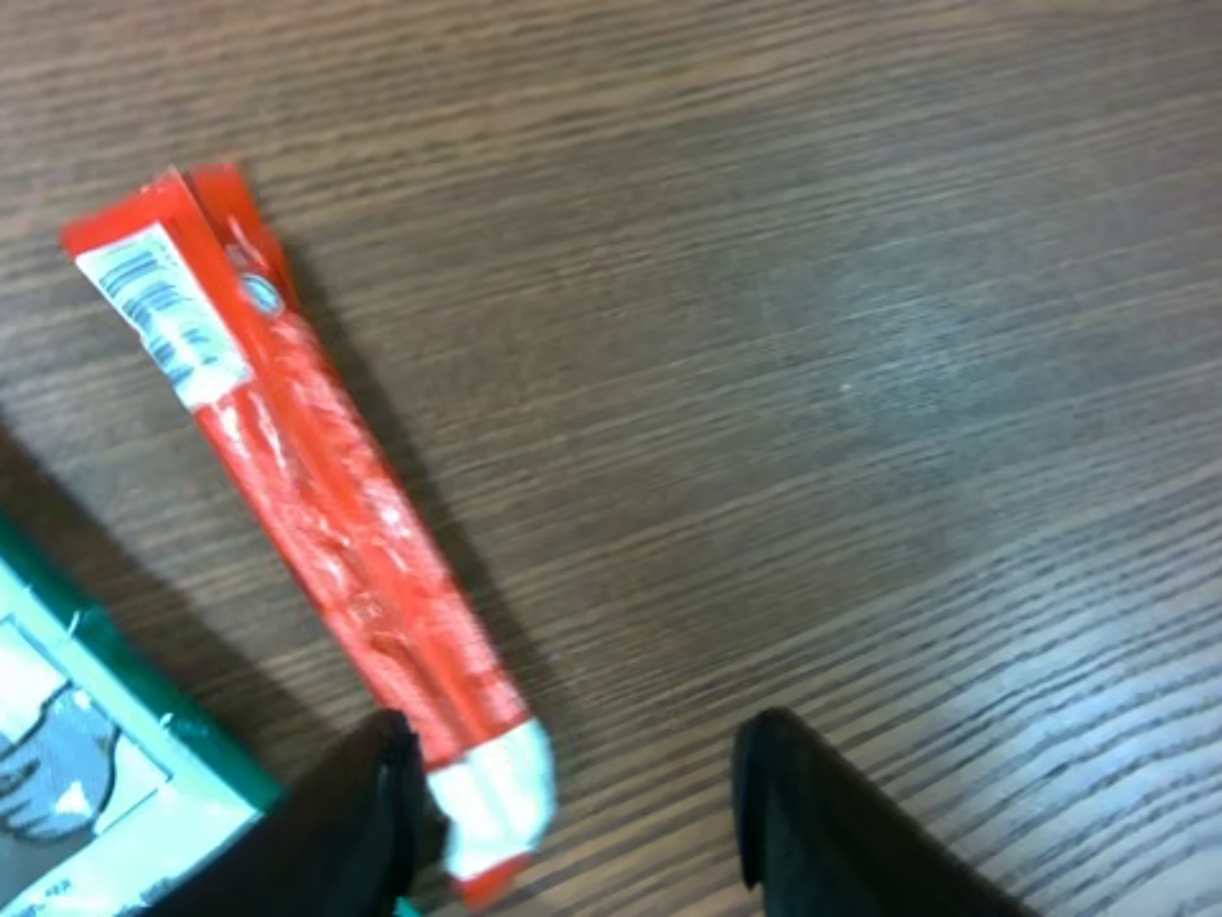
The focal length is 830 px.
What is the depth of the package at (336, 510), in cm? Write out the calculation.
Actual span ≈ 14.2 cm
Edge pixels: (141, 192), (538, 840)
Span in pixels = √((538 − 141)² + (840 − 192)²) = 760 px
Distance from the camera = focal length × actual span / span in pixels = 830 × 14.2 / 760 = 15.5 cm
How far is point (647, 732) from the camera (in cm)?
18.2
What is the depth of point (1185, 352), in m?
0.214
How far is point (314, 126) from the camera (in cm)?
16.2
